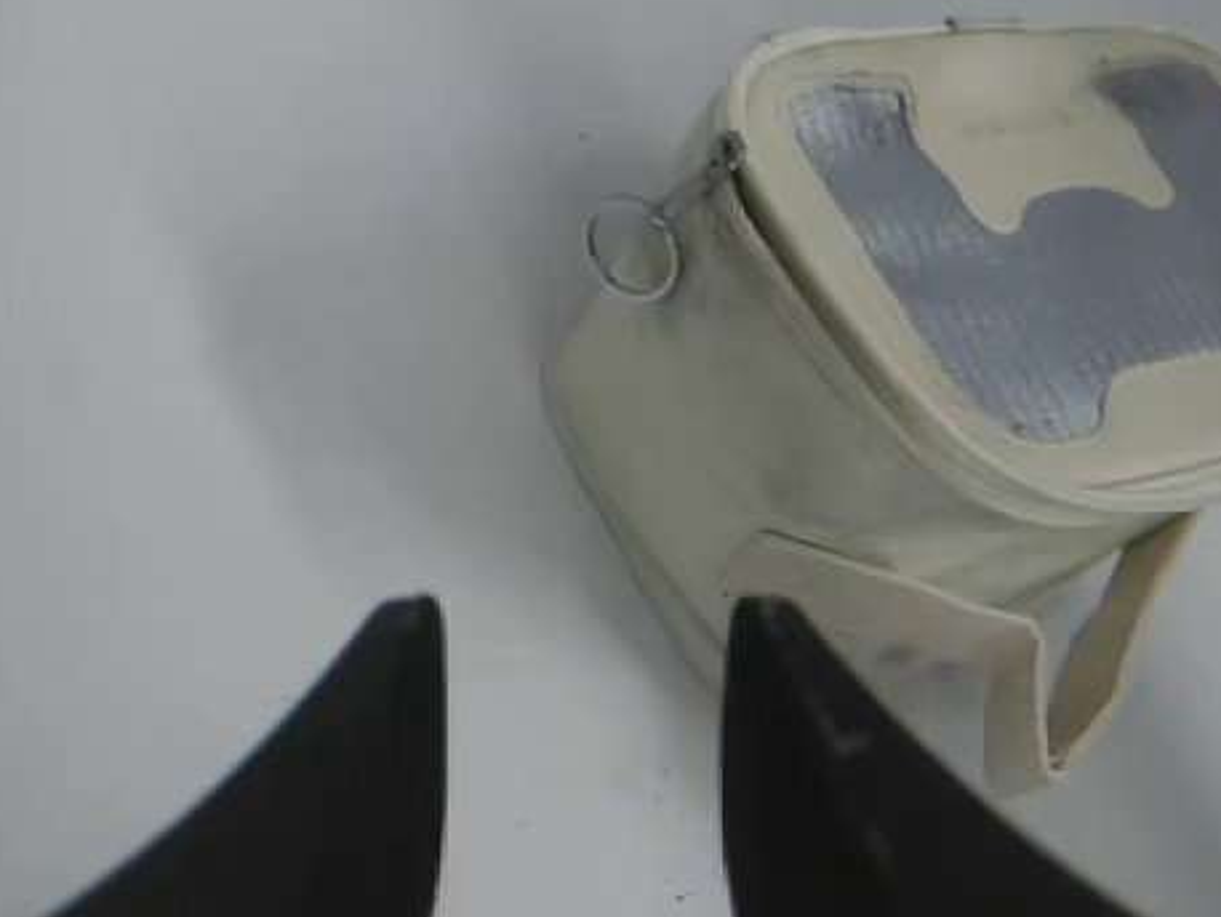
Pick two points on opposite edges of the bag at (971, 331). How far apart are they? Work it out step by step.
Actual span ≈ 24.8 cm
Edges: (688, 653), (1215, 55)
Span in the image = √((1215 − 688)² + (653 − 55)²) = 797 px
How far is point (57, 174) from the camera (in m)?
0.429
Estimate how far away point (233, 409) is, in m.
0.402
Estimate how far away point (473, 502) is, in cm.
40.9
